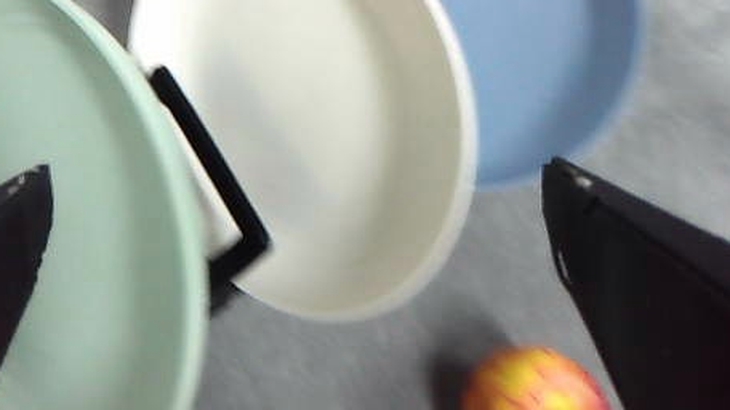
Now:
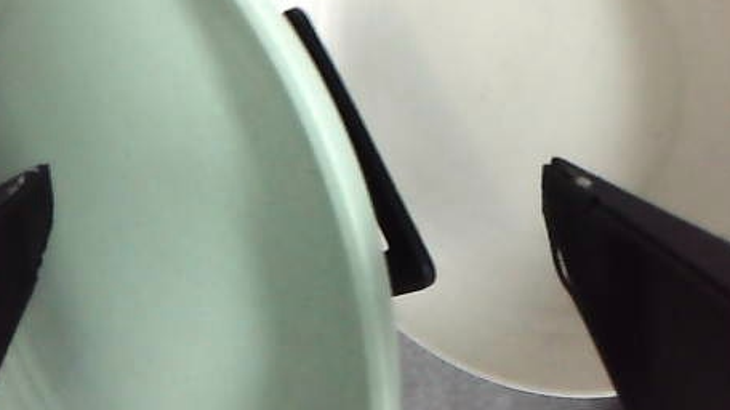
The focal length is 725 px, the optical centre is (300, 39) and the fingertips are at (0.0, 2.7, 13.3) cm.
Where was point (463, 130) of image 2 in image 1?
[287, 141]
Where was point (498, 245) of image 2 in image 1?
[320, 222]
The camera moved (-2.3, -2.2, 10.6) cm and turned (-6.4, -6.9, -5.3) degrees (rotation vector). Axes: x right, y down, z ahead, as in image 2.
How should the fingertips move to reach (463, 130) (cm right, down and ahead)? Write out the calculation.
Match in image 1: (287, 141)
Lens distortion: small
With the camera's turn undone = (287, 141) rotated by (6.4, 6.9, 5.3) degrees = (369, 62)
Parallax in x = 369 - 463 = -94 px
Pixels from centre = 369 - 300 = 69 px
Depth = (focal length * move right - pixels from centre * move ahead) / parallax = (725 * (-2.3) - 69 * 10.6) / (-94) = (-1667.5 - 731.4) / (-94) = -2398.9 / (-94) = 25.5 cm
Right of the camera = (x - centre x) * depth / focal length = (463 - 300) * 25.5 / 725 = 5.7 cm
Down from the camera = (y - centre y) * depth / focal length = (130 - 39) * 25.5 / 725 = 3.2 cm
From the fingertips = (right, down, depth) - fingertips = (5.7, 3.2, 25.5) - (0.0, 2.7, 13.3) = (5.7, 0.5, 12.2) cm
If I closed now, would that point be between the fingertips? no
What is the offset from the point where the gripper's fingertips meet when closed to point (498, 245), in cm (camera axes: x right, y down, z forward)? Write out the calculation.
Match in image 1: (320, 222)
Lens distortion: small
With the camera's turn undone = (320, 222) rotated by (6.4, 6.9, 5.3) degrees = (393, 144)
Parallax in x = 393 - 498 = -105 px
Pixels from centre = 393 - 300 = 93 px
Depth = (focal length * move right - pixels from centre * move ahead) / parallax = (725 * (-2.3) - 93 * 10.6) / (-105) = (-1667.5 - 985.8) / (-105) = -2653.3 / (-105) = 25.3 cm
Right of the camera = (x - centre x) * depth / focal length = (498 - 300) * 25.3 / 725 = 6.9 cm
Down from the camera = (y - centre y) * depth / focal length = (245 - 39) * 25.3 / 725 = 7.2 cm
From the fingertips = (right, down, depth) - fingertips = (6.9, 7.2, 25.3) - (0.0, 2.7, 13.3) = (6.9, 4.5, 12.0) cm
If I closed now, would that point be between the fingertips? no
